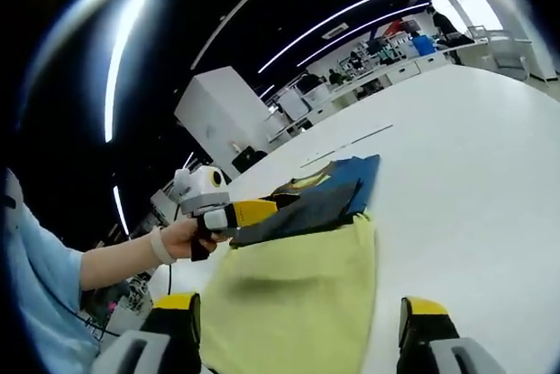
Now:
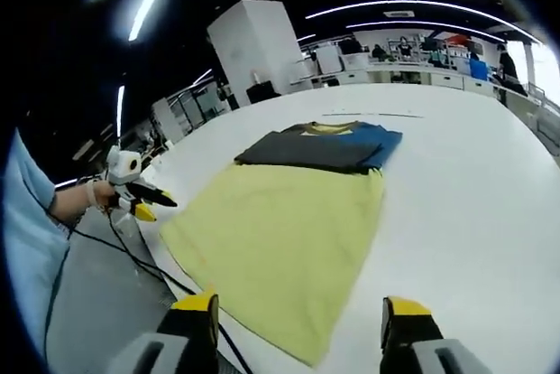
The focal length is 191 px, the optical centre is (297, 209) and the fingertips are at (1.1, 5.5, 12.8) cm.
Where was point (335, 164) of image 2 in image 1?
[320, 223]
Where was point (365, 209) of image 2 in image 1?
[359, 263]
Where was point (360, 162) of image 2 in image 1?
[342, 211]
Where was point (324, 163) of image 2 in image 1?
[309, 226]
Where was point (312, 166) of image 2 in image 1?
[299, 233]
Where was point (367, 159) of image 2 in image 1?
[349, 204]
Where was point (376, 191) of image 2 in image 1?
[366, 239]
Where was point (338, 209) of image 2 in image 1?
[331, 275]
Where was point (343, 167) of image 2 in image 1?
[327, 223]
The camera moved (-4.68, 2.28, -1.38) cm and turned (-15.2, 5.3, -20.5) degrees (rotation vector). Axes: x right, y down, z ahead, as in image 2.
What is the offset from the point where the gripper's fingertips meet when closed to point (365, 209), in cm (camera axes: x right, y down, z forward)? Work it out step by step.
Same point in image 1: (359, 263)
Lens distortion: small
Without the rotation = (359, 263) rotated by (15.2, -5.3, 20.5) degrees = (325, 225)
Parallax in x = 325 − 365 = -40 px
Pixels from centre = 325 − 297 = 28 px
Depth = (focal length × move right − pixels from centre × move ahead) ÷ parallax = (191 × (-4.68) − 28 × (-1.38)) ÷ (-40) = (-893.88 − (-38.64)) ÷ (-40) = -855.24 ÷ (-40) = 21.4 cm
Right of the camera ≈ 8.0 cm
Down from the camera ≈ 0.0 cm
Offset = (right, down, depth) − fingertips = (8.0, 0.0, 21.4) − (1.1, 5.5, 12.8) = (6.9, -5.5, 8.6) cm
If I closed now, would that point be between the fingertips? no
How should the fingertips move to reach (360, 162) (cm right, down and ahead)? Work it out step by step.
Same point in image 1: (342, 211)
Lens distortion: too large to triangulate
Depth by eye ≈ 26.2 cm
Right of the camera ≈ 9.2 cm
Down from the camera ≈ -6.9 cm
Offset = (right, down, depth) − fingertips = (9.2, -6.9, 26.2) − (1.1, 5.5, 12.8) = (8.1, -12.4, 13.4) cm
If I closed now, would that point be between the fingertips? no
